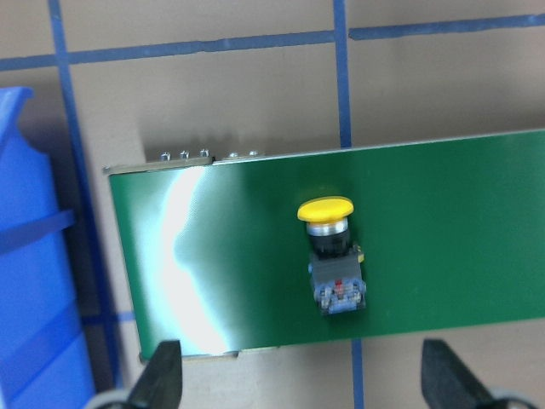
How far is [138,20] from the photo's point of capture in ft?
1.102

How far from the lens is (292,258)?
0.995 ft

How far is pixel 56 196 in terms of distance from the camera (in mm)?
354

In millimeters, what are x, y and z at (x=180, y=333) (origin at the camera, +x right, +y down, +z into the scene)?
(-74, 100, 311)

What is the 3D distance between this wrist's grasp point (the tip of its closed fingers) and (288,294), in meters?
0.148

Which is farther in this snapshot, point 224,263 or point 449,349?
point 224,263

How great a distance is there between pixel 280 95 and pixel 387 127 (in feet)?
0.330

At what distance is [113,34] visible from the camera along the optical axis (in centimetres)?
33.7

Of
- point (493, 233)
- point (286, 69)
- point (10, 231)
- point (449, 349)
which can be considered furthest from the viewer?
point (286, 69)

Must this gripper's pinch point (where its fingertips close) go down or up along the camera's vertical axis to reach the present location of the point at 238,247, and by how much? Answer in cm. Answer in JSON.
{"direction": "up", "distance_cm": 2.6}

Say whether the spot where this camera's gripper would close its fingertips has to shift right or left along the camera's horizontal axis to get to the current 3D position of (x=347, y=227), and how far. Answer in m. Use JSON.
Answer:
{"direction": "right", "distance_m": 0.042}

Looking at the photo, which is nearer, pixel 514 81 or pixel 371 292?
pixel 371 292

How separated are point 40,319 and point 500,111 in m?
0.429

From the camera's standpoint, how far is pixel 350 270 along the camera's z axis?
289 millimetres

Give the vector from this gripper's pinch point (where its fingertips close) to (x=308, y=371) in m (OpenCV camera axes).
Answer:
(0.021, 0.107, 0.235)

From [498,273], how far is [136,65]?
34.4 cm

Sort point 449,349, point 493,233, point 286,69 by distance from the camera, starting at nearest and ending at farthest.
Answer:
point 449,349, point 493,233, point 286,69

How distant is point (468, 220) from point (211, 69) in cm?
24.4

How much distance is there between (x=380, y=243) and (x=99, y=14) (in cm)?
30.0

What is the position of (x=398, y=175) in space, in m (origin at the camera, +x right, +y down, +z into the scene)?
(0.092, -0.023, 0.294)

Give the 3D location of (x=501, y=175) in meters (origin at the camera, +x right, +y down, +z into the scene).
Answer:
(0.170, -0.023, 0.295)

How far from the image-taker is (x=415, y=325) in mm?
313

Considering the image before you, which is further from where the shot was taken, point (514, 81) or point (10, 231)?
point (514, 81)

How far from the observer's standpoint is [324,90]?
0.349m

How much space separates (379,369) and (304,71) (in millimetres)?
297

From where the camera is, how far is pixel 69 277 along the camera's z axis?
361 mm

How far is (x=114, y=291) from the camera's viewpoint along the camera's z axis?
1.237 feet
